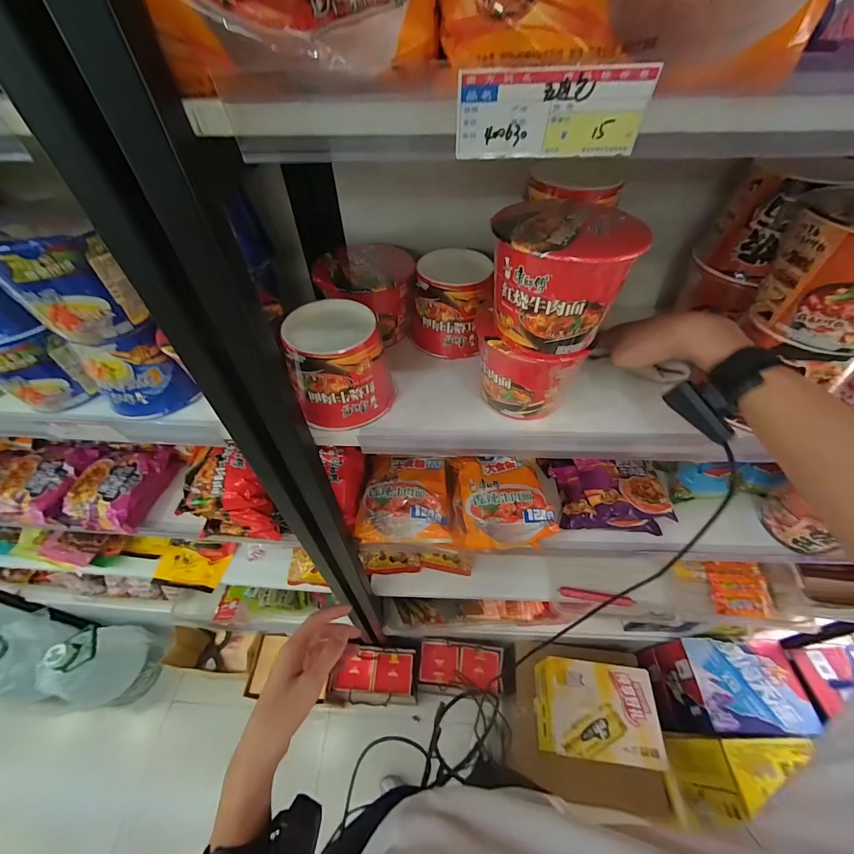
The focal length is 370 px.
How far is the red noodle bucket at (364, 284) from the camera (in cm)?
52.9
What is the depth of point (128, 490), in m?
0.666
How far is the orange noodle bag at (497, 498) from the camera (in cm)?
63.7
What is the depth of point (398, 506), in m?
0.621
